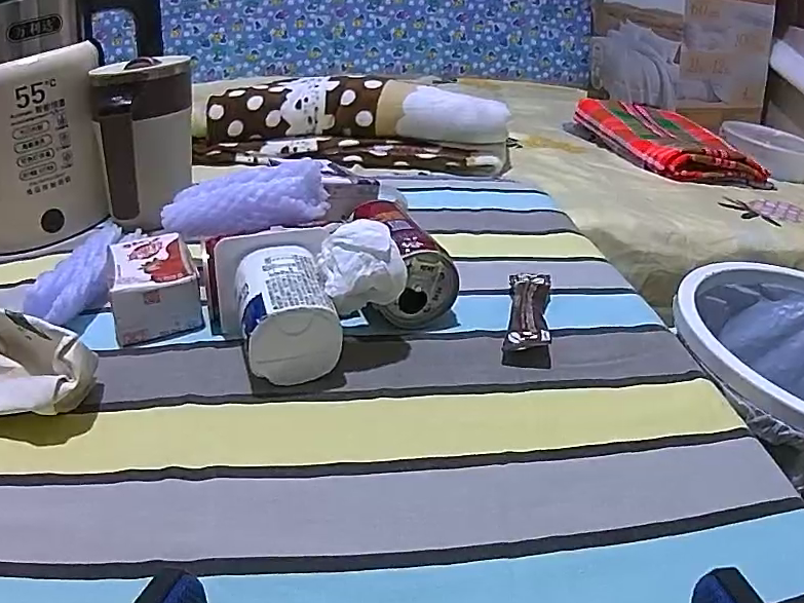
Is the tissue at (358, 257) under 7 cm across?
Yes
Moving the tissue at (358, 257) toward the dark snack wrapper at (530, 290): is that a move to the left or to the right in this view?
right
